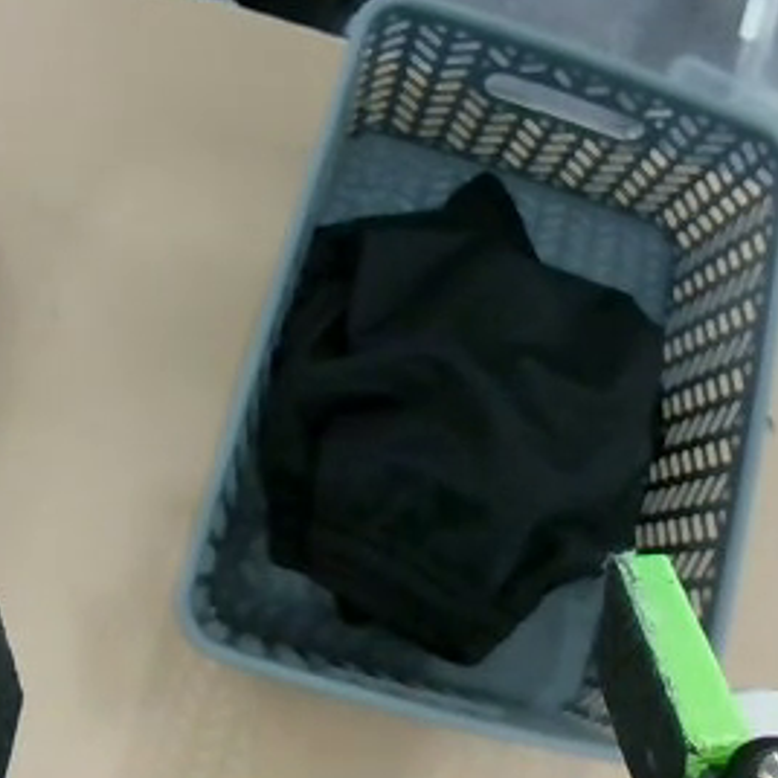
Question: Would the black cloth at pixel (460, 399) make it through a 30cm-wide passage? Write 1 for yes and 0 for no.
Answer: 1

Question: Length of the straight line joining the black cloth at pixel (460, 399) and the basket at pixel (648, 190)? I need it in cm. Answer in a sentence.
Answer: The black cloth at pixel (460, 399) and the basket at pixel (648, 190) sit about 22.0cm from each other.

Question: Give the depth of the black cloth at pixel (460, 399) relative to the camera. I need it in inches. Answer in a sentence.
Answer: The z-distance from the camera to the black cloth at pixel (460, 399) is 15.9in.

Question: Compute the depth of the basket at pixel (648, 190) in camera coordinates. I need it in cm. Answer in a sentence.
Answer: From the viewpoint of this photo, the basket at pixel (648, 190) is 55.7cm away.

